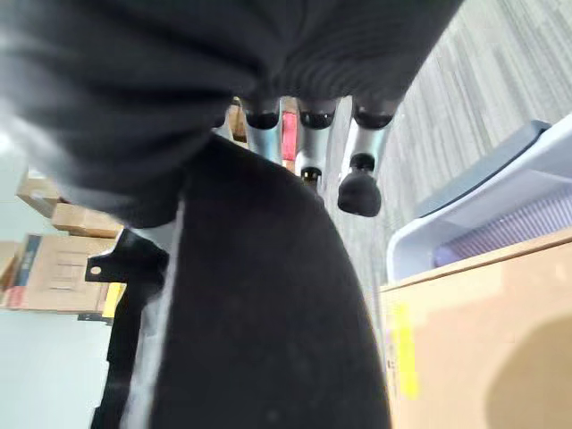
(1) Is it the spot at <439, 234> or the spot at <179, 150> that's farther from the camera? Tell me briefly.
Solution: The spot at <439, 234> is deeper.
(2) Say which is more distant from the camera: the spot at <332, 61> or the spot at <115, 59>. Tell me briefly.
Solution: The spot at <332, 61> is the farther one.
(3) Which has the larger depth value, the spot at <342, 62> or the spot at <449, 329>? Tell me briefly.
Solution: The farther one is the spot at <449, 329>.
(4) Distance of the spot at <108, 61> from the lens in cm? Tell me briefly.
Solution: The depth is 4.5 cm.
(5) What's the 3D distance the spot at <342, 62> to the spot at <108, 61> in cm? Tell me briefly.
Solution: Straight line: 6.0 cm.
